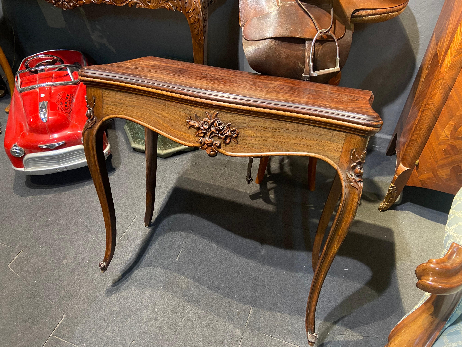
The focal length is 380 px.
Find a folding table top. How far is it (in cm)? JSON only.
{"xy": [238, 89], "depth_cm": 99.9}
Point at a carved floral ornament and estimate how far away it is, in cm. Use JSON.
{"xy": [212, 133], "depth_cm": 100.6}
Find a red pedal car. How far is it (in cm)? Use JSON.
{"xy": [48, 114], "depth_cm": 179.4}
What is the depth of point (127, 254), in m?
1.547
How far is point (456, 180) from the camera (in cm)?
154.6
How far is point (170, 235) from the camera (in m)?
1.638
